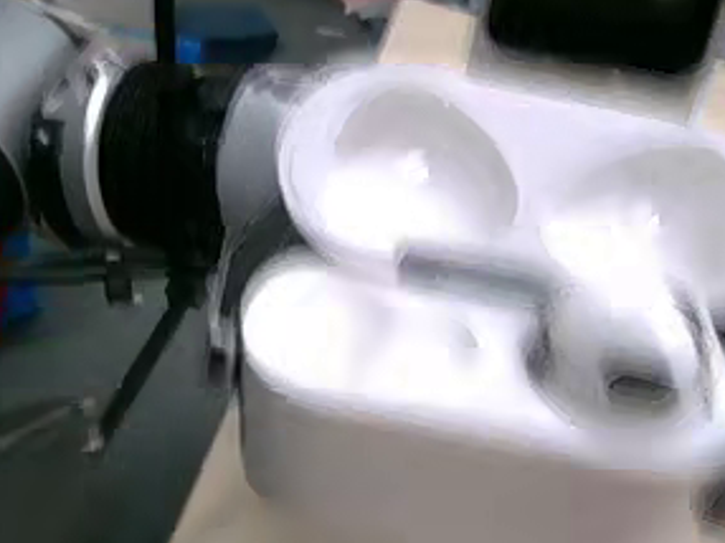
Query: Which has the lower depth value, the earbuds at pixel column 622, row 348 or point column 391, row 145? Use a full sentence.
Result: Between the earbuds at pixel column 622, row 348 and point column 391, row 145, the lens is nearest to the earbuds at pixel column 622, row 348.
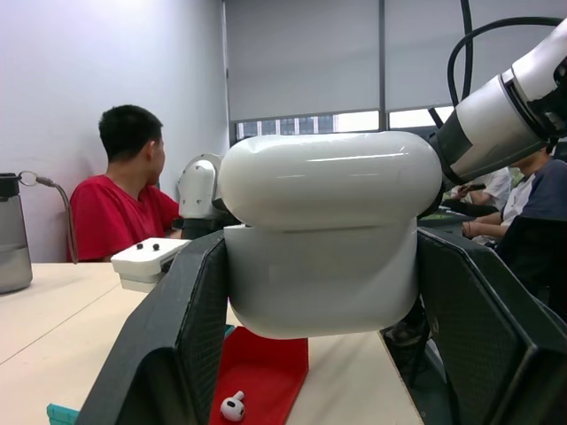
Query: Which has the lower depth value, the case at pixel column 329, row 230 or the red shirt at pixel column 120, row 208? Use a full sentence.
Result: Between the case at pixel column 329, row 230 and the red shirt at pixel column 120, row 208, the lens is nearest to the case.
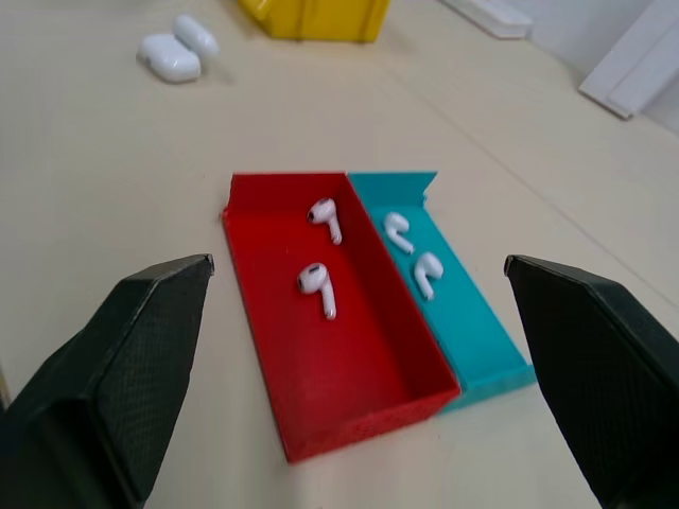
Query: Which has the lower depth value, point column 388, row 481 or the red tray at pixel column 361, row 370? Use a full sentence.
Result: Between point column 388, row 481 and the red tray at pixel column 361, row 370, the lens is nearest to point column 388, row 481.
